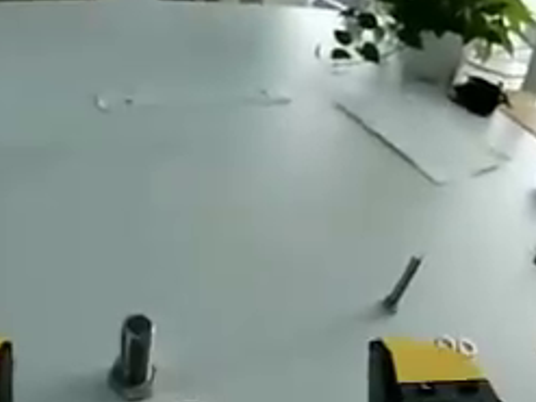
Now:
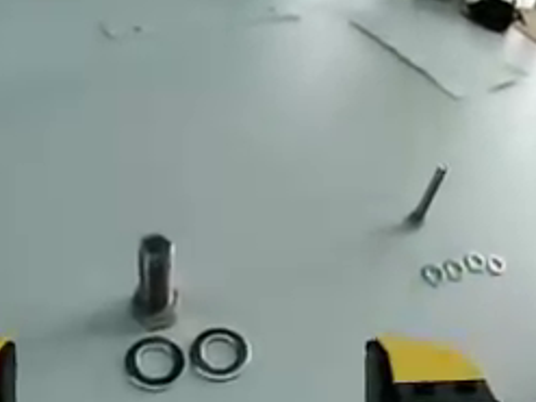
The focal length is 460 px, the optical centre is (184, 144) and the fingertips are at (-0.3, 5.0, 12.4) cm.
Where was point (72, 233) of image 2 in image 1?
[56, 302]
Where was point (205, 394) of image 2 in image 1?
out of view
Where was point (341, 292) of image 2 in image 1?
[312, 372]
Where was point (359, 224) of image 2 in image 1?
[333, 309]
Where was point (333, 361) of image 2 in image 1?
out of view
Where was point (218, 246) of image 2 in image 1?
[193, 323]
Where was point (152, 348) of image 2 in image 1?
out of view
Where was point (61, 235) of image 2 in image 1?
[46, 303]
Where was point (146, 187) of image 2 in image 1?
[130, 263]
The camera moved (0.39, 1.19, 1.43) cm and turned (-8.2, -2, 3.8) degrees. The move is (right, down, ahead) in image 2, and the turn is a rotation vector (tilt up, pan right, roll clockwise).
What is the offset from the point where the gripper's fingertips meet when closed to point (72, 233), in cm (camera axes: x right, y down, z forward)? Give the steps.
Same point in image 1: (56, 302)
Lens distortion: too large to triangulate
Depth by eye ≈ 33.1 cm
Right of the camera ≈ -8.3 cm
Down from the camera ≈ 6.7 cm
Offset = (right, down, depth) − fingertips = (-8.3, 6.7, 33.1) − (-0.3, 5.0, 12.4) = (-8.0, 1.7, 20.7) cm
Between the fingers? no
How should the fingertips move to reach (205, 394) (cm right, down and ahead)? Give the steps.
Same point in image 1: out of view, so can't triangulate
Depth by eye ≈ 24.0 cm
Right of the camera ≈ 1.2 cm
Down from the camera ≈ 14.6 cm
Offset = (right, down, depth) − fingertips = (1.2, 14.6, 24.0) − (-0.3, 5.0, 12.4) = (1.5, 9.6, 11.6) cm
Between the fingers? no
